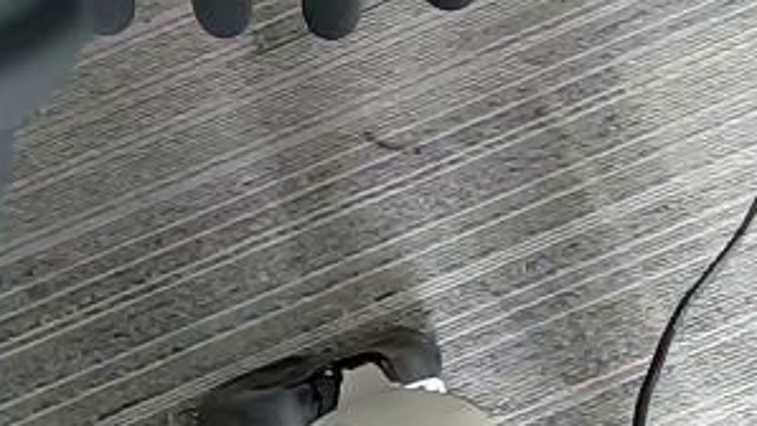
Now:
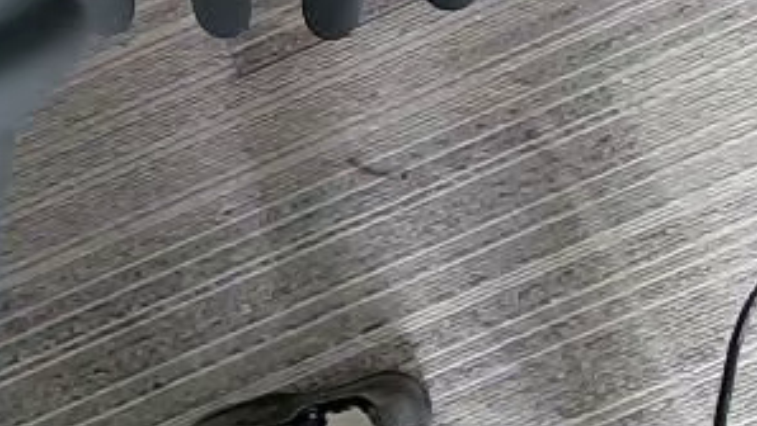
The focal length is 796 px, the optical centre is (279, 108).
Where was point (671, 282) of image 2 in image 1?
[673, 255]
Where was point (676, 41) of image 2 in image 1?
[681, 25]
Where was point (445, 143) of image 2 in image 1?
[458, 119]
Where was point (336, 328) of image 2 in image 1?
[350, 296]
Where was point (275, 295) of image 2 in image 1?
[291, 264]
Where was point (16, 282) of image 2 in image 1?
[39, 249]
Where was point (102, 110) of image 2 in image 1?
[126, 82]
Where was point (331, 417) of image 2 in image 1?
[347, 373]
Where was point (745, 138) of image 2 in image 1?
[744, 118]
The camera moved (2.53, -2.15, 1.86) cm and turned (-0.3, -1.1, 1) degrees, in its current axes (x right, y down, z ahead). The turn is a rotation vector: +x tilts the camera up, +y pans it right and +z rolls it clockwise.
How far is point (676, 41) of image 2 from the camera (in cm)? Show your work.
Same point in image 1: (681, 25)
Lens distortion: small
Without the rotation = (681, 25) rotated by (0.3, 1.1, -1) degrees = (699, 13)
Disparity in y = 13 - 41 = -28 px
Pixels from centre = 13 - 108 = -95 px
Depth = (focal length * move down - pixels from centre * move ahead) / disparity = (796 * (-2.15) - (-95) * 1.86) / (-28) = (-1711.4 - (-176.7)) / (-28) = -1534.7 / (-28) = 54.8 cm
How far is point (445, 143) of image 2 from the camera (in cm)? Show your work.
Same point in image 1: (458, 119)
Lens distortion: small
Without the rotation = (458, 119) rotated by (0.3, 1.1, -1) degrees = (474, 112)
Disparity in y = 112 - 143 = -31 px
Pixels from centre = 112 - 108 = 4 px
Depth = (focal length * move down - pixels from centre * move ahead) / disparity = (796 * (-2.15) - 4 * 1.86) / (-31) = (-1711.4 - 7.44) / (-31) = -1718.84 / (-31) = 55.4 cm
